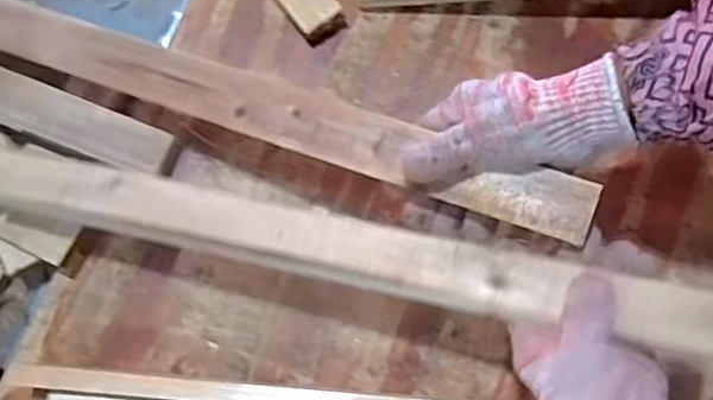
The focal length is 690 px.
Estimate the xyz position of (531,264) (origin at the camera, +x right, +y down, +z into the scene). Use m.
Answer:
(0.108, 0.039, 0.417)

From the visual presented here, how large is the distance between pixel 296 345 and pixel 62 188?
195 mm

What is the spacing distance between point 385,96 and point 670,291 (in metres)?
0.27

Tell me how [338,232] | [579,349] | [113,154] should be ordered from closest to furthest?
[579,349]
[338,232]
[113,154]

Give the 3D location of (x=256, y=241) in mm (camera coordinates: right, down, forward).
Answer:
(-63, 27, 450)

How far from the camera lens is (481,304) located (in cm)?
41.4

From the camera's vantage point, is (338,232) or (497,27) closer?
(338,232)

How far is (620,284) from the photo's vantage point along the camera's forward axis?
400mm

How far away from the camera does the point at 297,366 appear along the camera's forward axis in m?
0.52

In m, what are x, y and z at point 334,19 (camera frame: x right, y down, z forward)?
(-0.017, -0.146, 0.574)

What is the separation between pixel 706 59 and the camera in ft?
1.15

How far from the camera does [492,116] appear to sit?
0.41 metres

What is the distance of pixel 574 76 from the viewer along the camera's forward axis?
40.2cm

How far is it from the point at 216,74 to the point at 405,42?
164 mm

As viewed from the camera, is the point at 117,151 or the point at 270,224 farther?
the point at 117,151

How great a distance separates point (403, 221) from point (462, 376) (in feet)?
0.45

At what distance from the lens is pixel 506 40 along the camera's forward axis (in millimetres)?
571

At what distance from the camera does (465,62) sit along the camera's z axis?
56.8cm

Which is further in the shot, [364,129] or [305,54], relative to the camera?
[305,54]

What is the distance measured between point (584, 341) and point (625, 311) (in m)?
0.04

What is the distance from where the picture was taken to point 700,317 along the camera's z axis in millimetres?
386

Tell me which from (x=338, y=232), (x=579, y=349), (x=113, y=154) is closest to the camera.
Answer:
(x=579, y=349)

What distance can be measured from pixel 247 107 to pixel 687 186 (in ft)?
1.10
